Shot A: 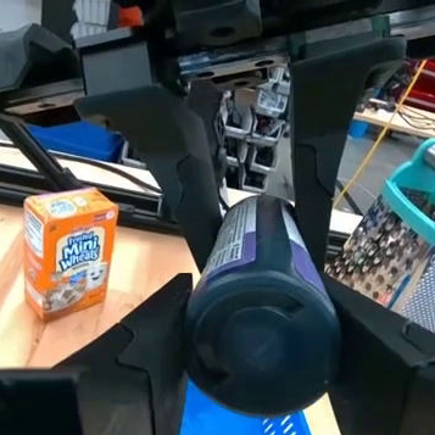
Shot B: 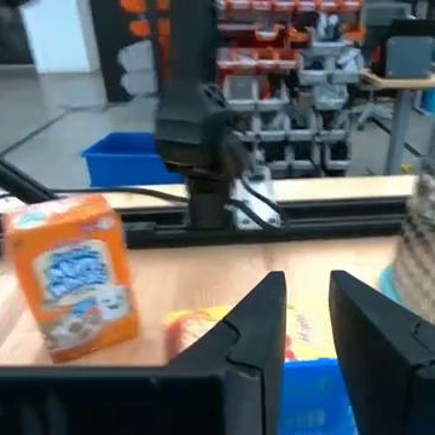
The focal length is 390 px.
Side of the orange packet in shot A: left.
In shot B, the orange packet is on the left.
